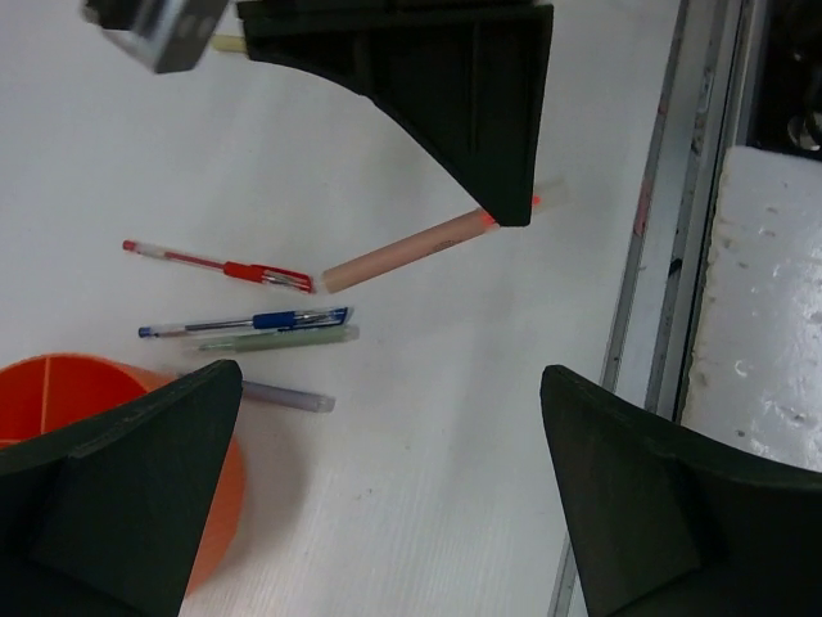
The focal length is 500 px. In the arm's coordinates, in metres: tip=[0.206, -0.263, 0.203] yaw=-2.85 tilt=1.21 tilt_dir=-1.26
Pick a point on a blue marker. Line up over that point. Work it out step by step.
Blue marker: pixel (321, 318)
Where the gripper would land: (417, 432)
Gap right in the picture ≈ -0.063 m
Gap up in the picture ≈ 0.075 m
Picture right, in the arm's axes = (cos(yaw), sin(yaw)) = (cos(-2.85), sin(-2.85)) = (-0.958, -0.287)
Picture up, in the arm's axes = (-sin(yaw), cos(yaw)) = (0.287, -0.958)
Move = gap right × picture right + gap up × picture up = -0.063 × (-0.958, -0.287) + 0.075 × (0.287, -0.958) = (0.082, -0.054) m
Goal = tip + move = (0.206, -0.263) + (0.082, -0.054) = (0.288, -0.317) m
Distance to move = √(0.082² + (-0.054)²) = 0.098 m
Lined up before moving (within 0.02 m)? 0.098 ≥ 0.02, so no
